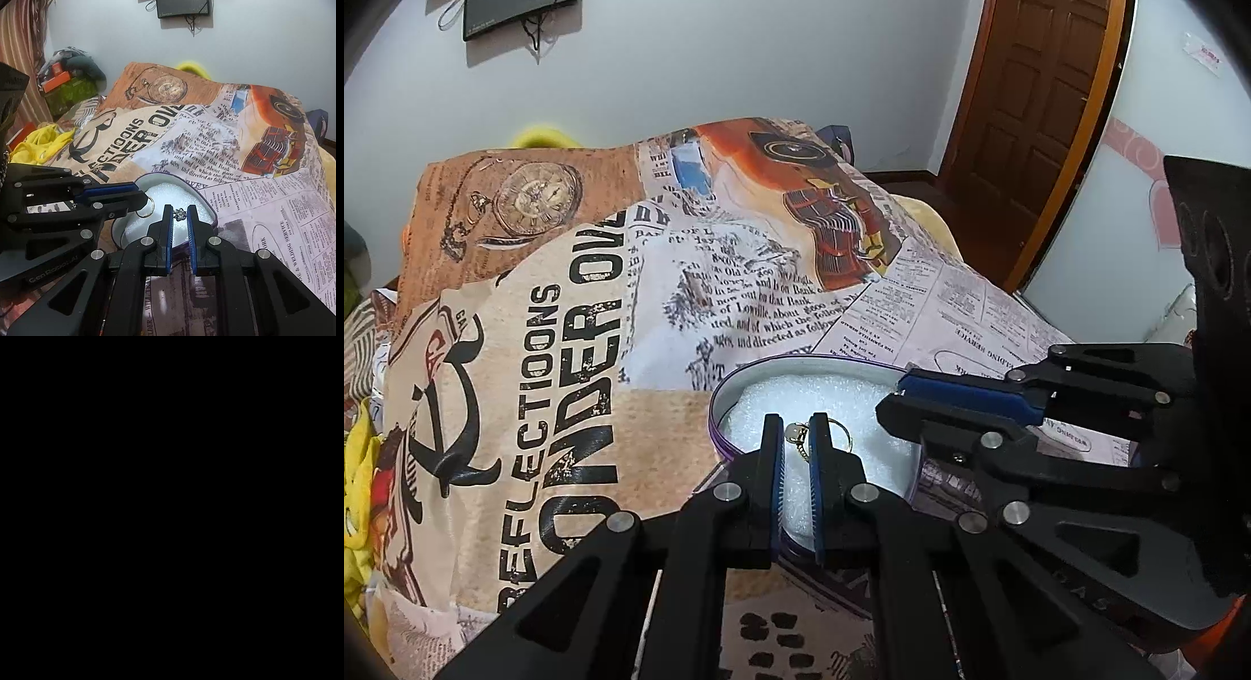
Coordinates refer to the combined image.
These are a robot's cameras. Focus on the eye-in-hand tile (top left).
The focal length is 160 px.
Prompt: What's the distance from my viewpoint to the spot at pixel (244, 45) (inches)?
Response: roughly 32.2 in

Prompt: What's the distance from my viewpoint to the open heart-shaped tin @ (208, 206) (inches)?
Response: roughly 5.7 in

Prompt: What's the distance from my viewpoint to the spot at pixel (177, 233) (inches)?
Response: roughly 5.5 in

Prompt: What's the distance from my viewpoint to the spot at pixel (218, 268) (inches)?
Response: roughly 2.4 in

Prompt: What's the distance from my viewpoint to the spot at pixel (295, 183) (inches)?
Response: roughly 7.1 in

